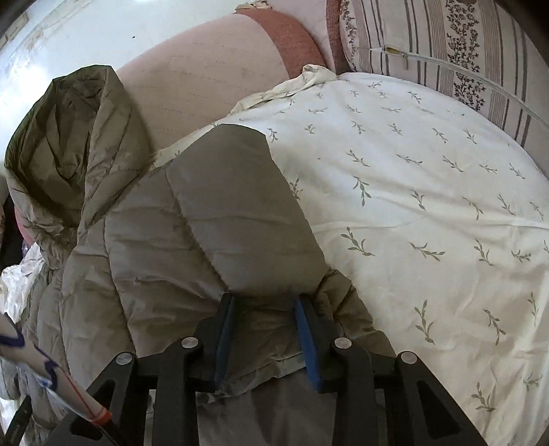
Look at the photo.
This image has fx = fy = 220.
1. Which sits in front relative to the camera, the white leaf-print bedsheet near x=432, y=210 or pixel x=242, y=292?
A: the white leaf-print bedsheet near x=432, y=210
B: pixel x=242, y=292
B
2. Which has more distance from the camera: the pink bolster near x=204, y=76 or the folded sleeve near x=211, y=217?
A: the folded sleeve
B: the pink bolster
B
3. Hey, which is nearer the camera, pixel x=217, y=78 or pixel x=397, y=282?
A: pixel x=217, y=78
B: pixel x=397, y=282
B
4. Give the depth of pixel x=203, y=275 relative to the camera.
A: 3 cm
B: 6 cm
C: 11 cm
C
